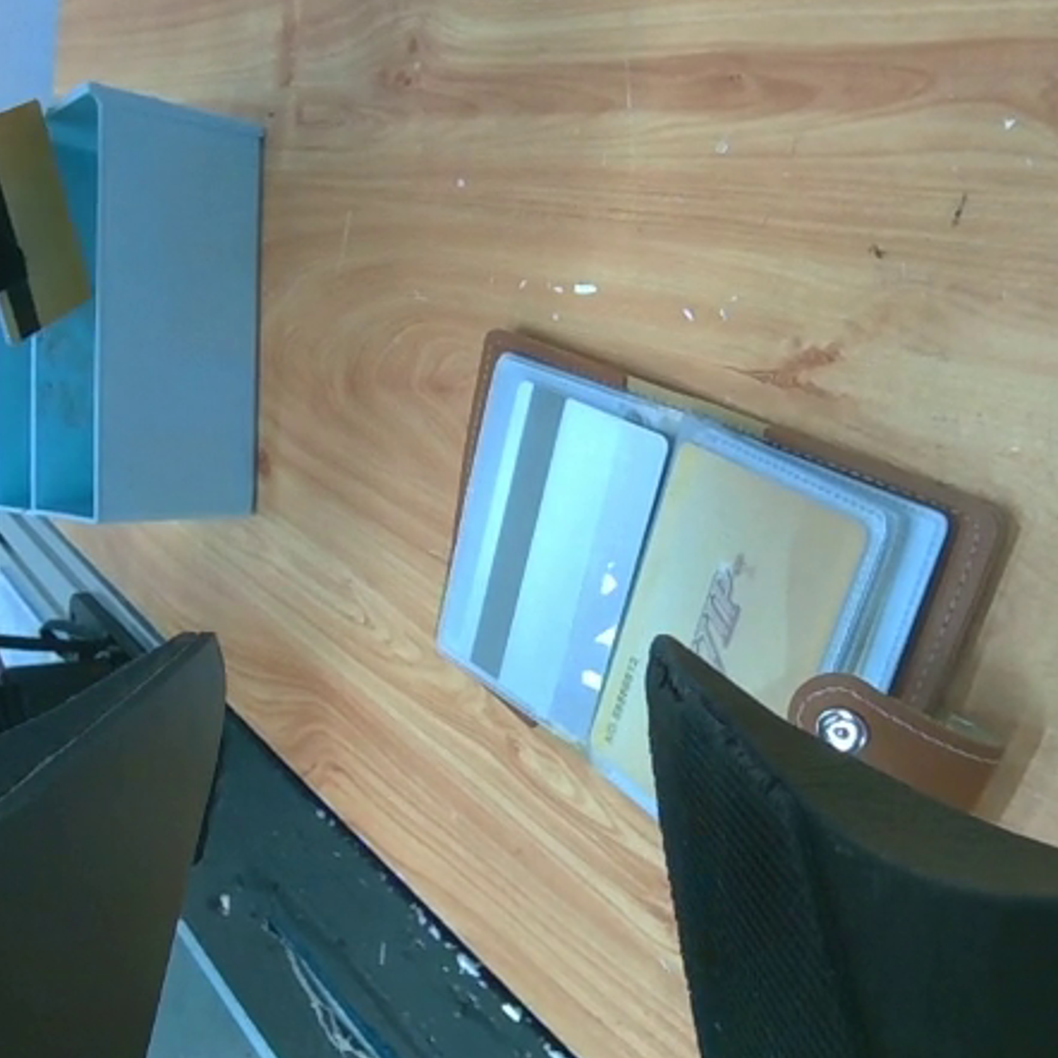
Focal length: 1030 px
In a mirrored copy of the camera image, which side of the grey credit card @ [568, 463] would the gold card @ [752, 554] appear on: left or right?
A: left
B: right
A
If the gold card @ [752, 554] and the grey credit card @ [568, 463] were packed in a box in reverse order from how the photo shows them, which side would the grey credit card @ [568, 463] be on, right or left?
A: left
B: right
B
